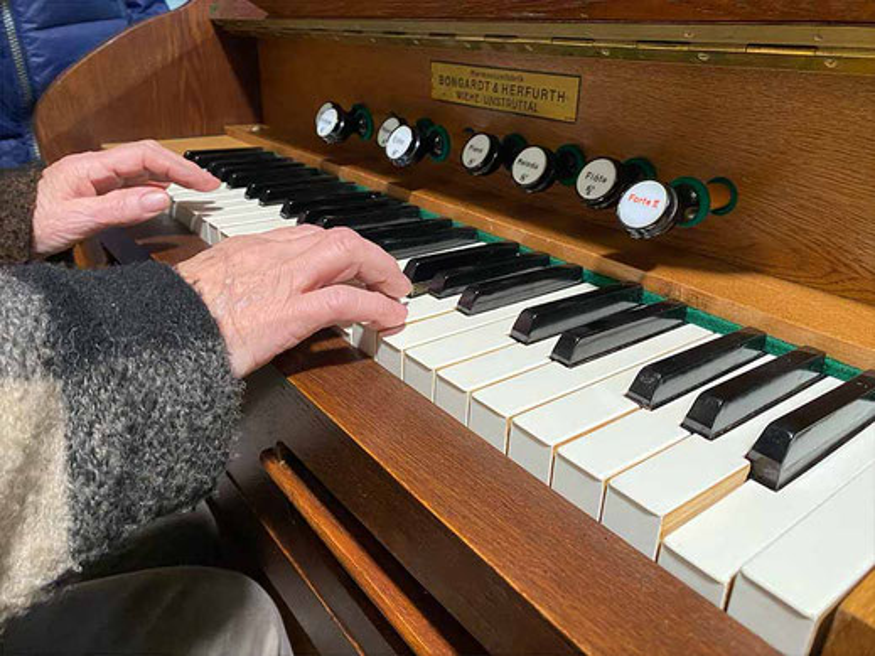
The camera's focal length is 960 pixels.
- From the camera's point of view, is the brass nameplate or the black key at (754,392) farther away? Format: JSON
- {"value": "brass nameplate"}
- the depth at the white key at (688,478)? Use centimetres. Format: JSON
- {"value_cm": 38.4}
